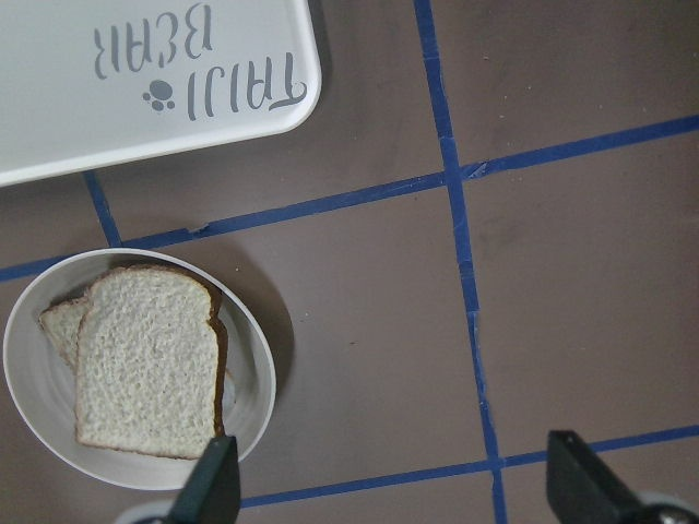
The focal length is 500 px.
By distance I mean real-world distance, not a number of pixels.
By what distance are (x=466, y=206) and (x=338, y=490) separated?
261 millimetres

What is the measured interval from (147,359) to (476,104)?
0.28 m

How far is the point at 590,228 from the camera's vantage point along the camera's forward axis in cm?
35.4

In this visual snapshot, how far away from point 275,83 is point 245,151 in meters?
0.05

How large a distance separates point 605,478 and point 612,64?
28.9 centimetres

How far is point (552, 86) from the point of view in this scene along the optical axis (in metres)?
0.33

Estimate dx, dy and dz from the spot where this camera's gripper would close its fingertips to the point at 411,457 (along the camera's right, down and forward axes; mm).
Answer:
(34, 104, 255)

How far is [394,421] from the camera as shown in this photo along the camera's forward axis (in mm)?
405

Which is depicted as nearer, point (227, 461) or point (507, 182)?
point (227, 461)

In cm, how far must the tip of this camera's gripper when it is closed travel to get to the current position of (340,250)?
21.5

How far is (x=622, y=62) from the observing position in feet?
1.05

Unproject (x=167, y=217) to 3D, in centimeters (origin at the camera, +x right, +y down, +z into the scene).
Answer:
(-13.4, -2.9, 36.0)

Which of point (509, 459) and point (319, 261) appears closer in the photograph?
point (319, 261)

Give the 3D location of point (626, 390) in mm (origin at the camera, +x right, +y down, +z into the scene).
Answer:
(210, 102, 391)

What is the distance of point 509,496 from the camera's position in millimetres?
423

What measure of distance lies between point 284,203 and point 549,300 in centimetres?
20.5

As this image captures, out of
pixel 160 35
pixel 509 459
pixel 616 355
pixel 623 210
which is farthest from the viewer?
pixel 509 459

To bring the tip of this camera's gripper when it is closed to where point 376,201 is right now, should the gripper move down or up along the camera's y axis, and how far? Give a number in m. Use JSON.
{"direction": "up", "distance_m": 0.100}

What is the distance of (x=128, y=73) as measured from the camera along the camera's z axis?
12.98 inches

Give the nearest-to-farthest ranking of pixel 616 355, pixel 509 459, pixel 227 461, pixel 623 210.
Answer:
pixel 227 461
pixel 623 210
pixel 616 355
pixel 509 459

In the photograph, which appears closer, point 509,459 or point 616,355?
point 616,355

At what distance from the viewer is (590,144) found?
0.34 meters

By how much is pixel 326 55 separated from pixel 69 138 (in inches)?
7.22

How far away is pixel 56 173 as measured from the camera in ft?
1.12

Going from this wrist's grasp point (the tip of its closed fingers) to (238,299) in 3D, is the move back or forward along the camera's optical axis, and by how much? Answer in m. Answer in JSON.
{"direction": "forward", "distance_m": 0.189}

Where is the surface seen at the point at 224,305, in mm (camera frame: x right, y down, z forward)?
(-98, 35, 375)

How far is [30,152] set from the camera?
34.6cm
